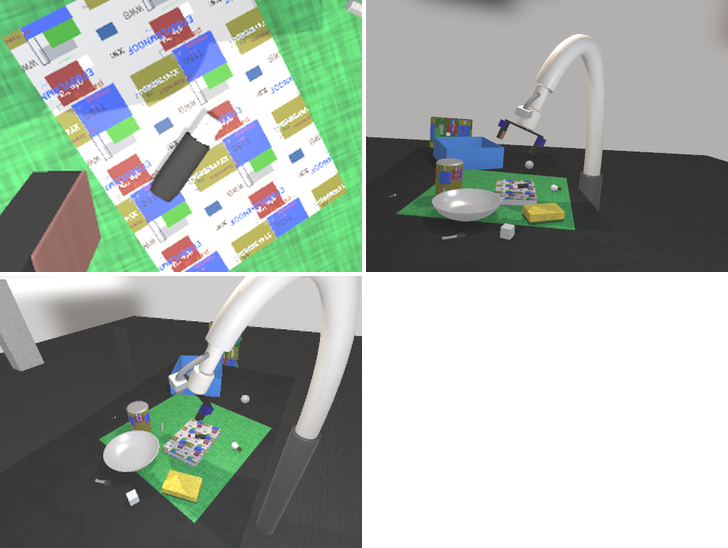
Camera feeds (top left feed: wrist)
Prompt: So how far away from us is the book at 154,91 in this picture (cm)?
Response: 23.9 cm

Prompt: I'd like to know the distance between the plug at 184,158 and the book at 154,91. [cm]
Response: 4.1 cm

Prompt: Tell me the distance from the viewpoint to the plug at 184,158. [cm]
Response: 23.9 cm

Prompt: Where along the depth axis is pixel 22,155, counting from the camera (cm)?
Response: 26.0 cm

